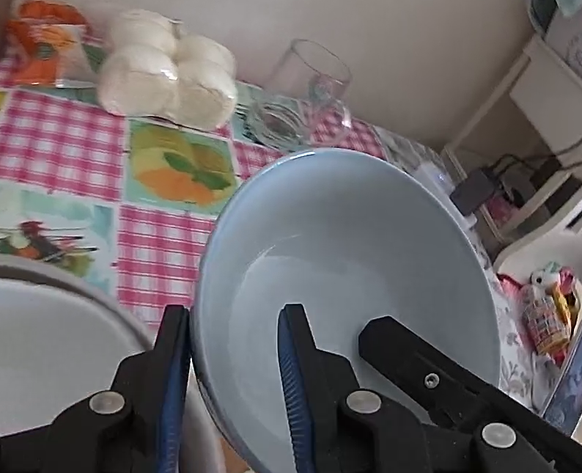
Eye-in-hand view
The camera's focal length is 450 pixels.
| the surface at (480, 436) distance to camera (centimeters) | 7.4 |
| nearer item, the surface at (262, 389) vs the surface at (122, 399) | surface at (122, 399) |
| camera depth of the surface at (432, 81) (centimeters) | 69.8 |
